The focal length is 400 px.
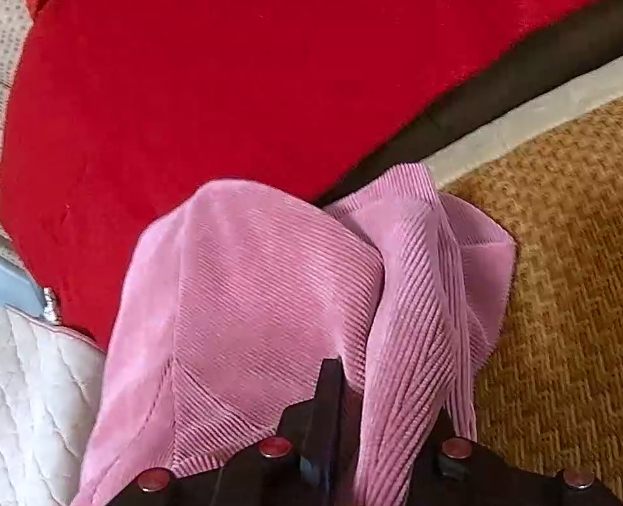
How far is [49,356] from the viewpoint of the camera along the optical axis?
1.965 feet

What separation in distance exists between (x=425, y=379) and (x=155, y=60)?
31.7 centimetres

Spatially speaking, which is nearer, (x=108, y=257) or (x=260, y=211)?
(x=260, y=211)

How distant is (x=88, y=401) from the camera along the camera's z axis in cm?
54.2

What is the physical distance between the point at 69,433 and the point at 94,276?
257 mm

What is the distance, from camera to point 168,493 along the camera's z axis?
6.7cm

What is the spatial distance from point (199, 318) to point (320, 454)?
0.267ft

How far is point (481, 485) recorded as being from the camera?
63 mm

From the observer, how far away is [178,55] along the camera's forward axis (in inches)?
10.76

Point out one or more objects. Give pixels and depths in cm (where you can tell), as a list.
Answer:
- white quilted cushion (18, 404)
- pink garment (276, 301): 14.0 cm

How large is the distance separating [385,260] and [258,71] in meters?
0.19

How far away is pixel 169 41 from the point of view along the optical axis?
0.27 meters

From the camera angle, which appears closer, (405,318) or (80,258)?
(405,318)

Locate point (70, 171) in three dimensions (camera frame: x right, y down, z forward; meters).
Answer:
(-0.313, -0.105, 0.435)

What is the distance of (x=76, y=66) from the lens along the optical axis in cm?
33.3

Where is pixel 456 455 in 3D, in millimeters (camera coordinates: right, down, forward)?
(30, 44, 73)

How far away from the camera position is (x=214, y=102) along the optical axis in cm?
28.2

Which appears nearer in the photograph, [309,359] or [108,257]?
[309,359]
